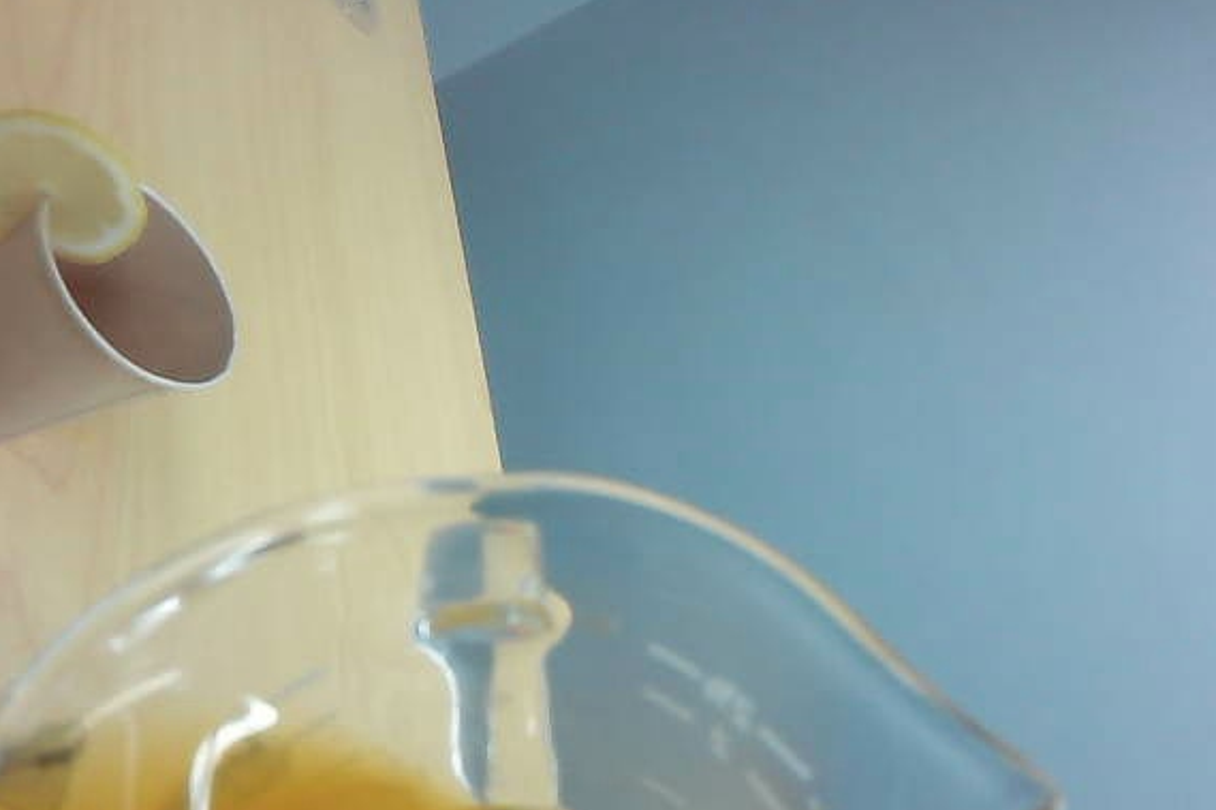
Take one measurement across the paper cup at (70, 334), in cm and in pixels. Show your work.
True span ≈ 6.2 cm
Opposite edges: (37, 209), (90, 409)
Span in the image = √((90 − 37)² + (409 − 209)²) = 207 px
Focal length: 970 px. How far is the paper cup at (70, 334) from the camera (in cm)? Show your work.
Depth = focal length × true span / span in the image = 970 × 6.2 / 207 = 29.1 cm
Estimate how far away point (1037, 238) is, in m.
1.589
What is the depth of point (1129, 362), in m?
1.452
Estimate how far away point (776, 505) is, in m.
1.662
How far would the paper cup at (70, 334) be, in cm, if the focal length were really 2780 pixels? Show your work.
Depth = focal length × true span / span in the image = 2780 × 6.2 / 207 = 83.3 cm
